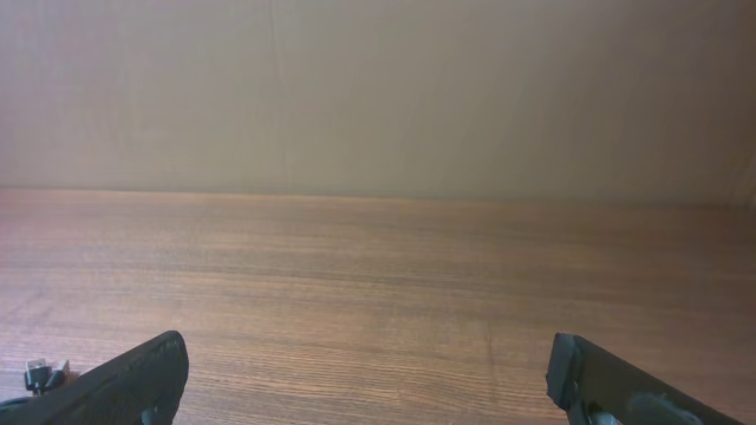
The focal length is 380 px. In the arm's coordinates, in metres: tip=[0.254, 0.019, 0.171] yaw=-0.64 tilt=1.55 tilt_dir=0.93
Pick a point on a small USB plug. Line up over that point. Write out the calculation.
Small USB plug: pixel (38, 370)
Where the gripper would land: below the picture
Gap right in the picture ≈ -0.281 m
Gap up in the picture ≈ 0.155 m
Picture right, in the arm's axes = (cos(yaw), sin(yaw)) = (cos(-0.64), sin(-0.64)) = (0.802, -0.597)
Picture up, in the arm's axes = (-sin(yaw), cos(yaw)) = (0.597, 0.802)
Move = gap right × picture right + gap up × picture up = -0.281 × (0.802, -0.597) + 0.155 × (0.597, 0.802) = (-0.133, 0.292) m
Goal = tip + move = (0.254, 0.019) + (-0.133, 0.292) = (0.121, 0.311) m
Distance to move = √((-0.133)² + 0.292²) = 0.321 m
Lined up before the move (within 0.02 m)? 0.321 ≥ 0.02, so no
